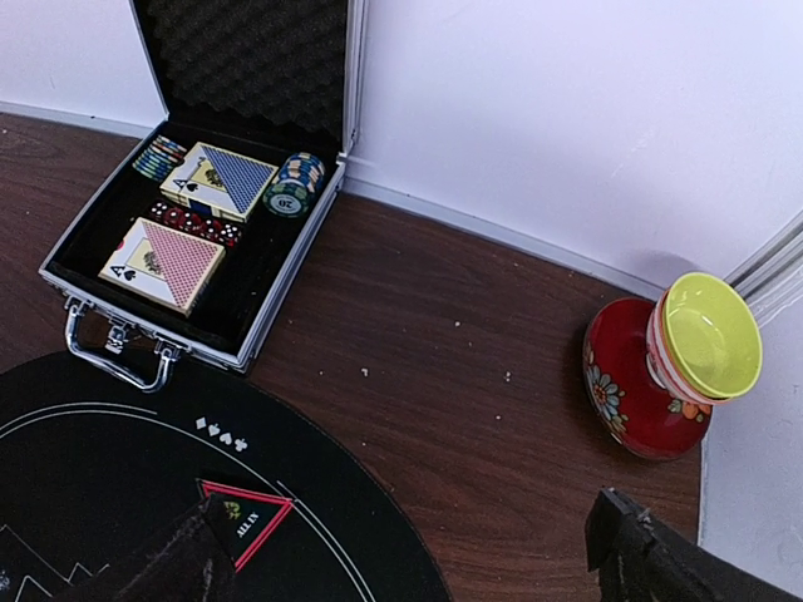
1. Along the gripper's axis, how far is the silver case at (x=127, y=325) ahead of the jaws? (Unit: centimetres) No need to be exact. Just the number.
17
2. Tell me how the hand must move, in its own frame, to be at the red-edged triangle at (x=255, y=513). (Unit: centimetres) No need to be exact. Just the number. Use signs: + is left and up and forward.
10, -14, 10
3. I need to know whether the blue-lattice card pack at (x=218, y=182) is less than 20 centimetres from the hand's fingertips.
no
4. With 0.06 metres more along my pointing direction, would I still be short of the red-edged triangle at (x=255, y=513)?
yes
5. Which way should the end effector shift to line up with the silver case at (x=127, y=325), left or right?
left
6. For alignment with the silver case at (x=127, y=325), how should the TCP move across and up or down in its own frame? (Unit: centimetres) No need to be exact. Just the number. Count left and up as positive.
20, -4
